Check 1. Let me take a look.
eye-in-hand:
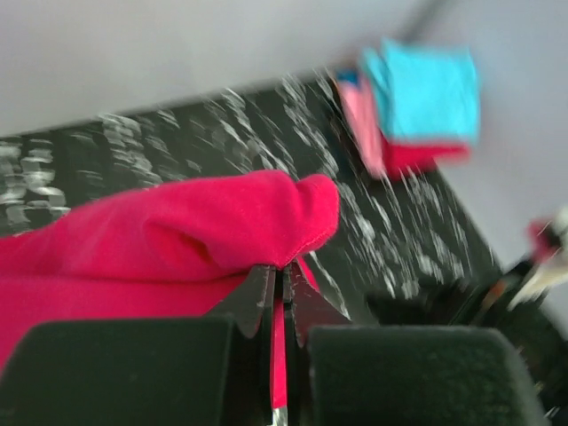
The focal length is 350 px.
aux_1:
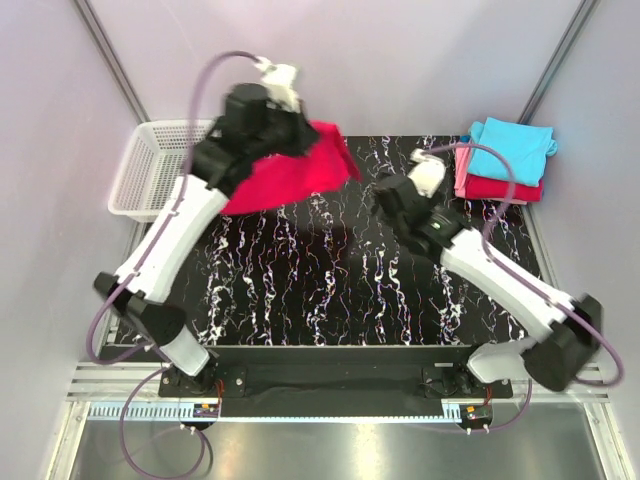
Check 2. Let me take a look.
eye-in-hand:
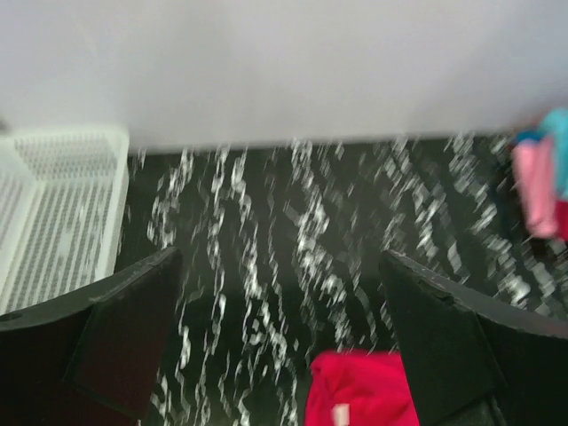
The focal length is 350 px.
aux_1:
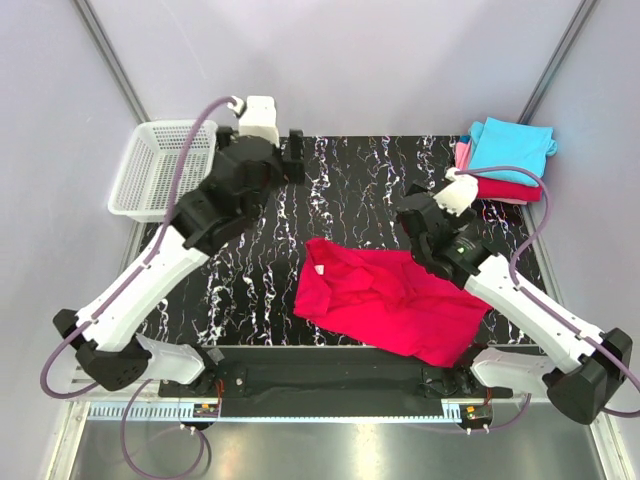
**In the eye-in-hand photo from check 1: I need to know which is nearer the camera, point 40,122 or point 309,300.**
Point 309,300 is nearer.

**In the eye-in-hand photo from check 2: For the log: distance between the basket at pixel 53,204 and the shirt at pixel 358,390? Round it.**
approx 25 inches

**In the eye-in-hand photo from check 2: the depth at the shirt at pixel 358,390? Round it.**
It's about 19 inches away.

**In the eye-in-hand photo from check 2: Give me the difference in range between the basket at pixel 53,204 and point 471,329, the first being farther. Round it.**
22 inches, approximately.

